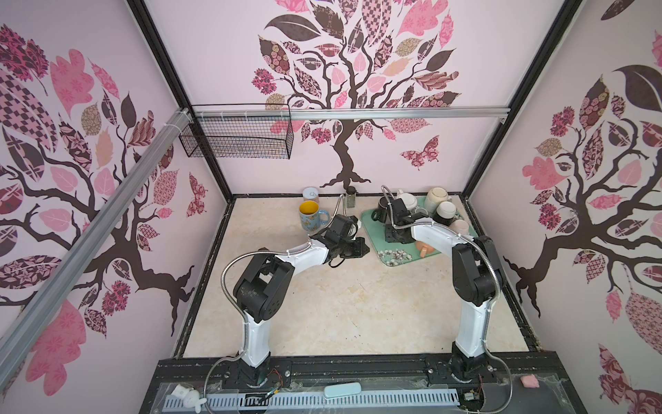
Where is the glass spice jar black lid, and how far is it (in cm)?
(351, 191), 112.9 cm
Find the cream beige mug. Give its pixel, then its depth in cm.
(435, 195), 110.6 cm
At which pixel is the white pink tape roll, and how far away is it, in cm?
(310, 193), 115.9 cm
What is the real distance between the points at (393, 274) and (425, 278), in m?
0.125
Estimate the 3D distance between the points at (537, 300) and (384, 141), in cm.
81.4
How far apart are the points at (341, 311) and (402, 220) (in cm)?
38.5
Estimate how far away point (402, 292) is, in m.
0.925
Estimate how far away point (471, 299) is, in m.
0.541
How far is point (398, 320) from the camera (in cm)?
86.2
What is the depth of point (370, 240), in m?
1.054
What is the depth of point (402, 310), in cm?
87.9
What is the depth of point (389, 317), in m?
0.865
